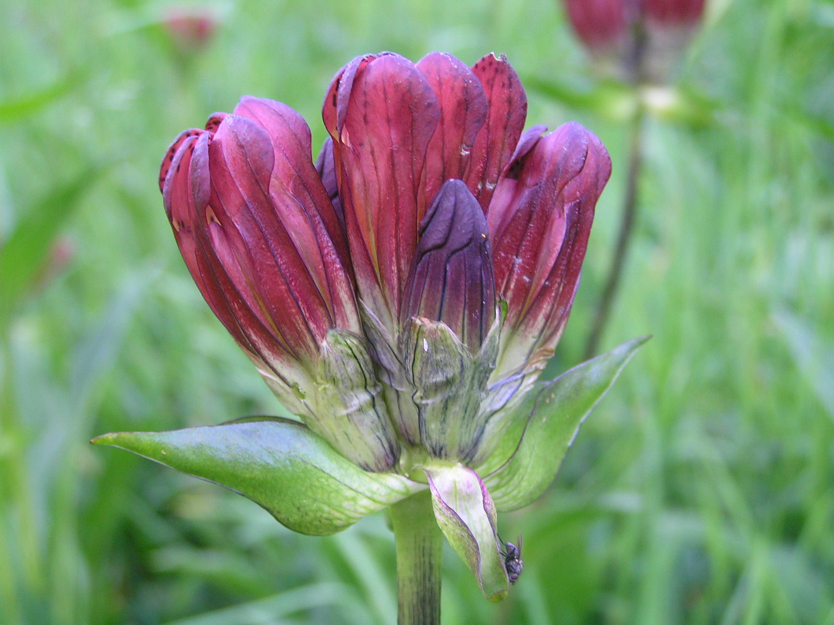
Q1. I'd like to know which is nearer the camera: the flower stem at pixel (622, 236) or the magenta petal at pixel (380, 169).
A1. The magenta petal

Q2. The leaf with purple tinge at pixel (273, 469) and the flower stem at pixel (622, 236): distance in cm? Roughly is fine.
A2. 15cm

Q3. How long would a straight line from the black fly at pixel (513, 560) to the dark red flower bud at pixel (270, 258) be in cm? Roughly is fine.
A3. 4cm

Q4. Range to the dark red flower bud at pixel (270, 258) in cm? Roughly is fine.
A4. 13cm

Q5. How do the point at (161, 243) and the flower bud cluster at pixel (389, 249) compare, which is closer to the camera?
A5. The flower bud cluster at pixel (389, 249)

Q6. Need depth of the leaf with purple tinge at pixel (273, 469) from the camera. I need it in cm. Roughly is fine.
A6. 13cm

